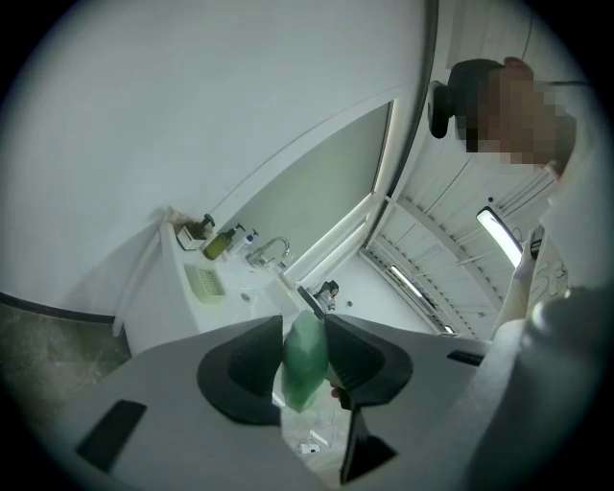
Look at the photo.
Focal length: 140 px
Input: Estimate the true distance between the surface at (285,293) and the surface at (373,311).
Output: ~4116 mm
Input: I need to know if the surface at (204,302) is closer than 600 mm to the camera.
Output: yes
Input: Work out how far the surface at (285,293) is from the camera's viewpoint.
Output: ~1005 mm
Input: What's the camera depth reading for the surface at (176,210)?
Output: ~367 mm
